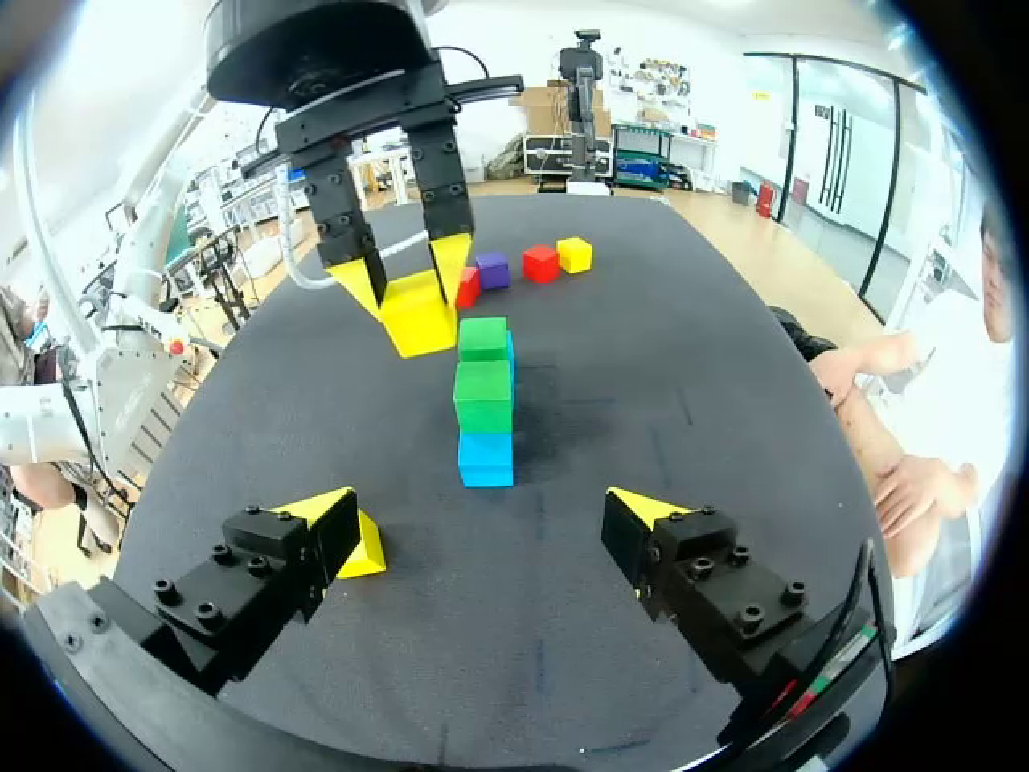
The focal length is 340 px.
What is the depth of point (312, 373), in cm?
28.9
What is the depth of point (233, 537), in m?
0.06
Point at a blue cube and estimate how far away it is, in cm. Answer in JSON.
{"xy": [486, 455], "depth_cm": 18.5}
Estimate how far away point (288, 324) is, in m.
0.35
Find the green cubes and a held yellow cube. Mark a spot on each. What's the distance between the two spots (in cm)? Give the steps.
Green cubes: pixel (484, 394), depth ≈ 17.6 cm
Held yellow cube: pixel (420, 314), depth ≈ 15.6 cm
Gap in the image plane ≈ 4.9 cm
Depth gap = 17.6 - 15.6 = 2.0 cm
Straight-line distance = √(gap in the image plane² + depth gap²) = √(4.9² + 2.0²) = 5.3 cm
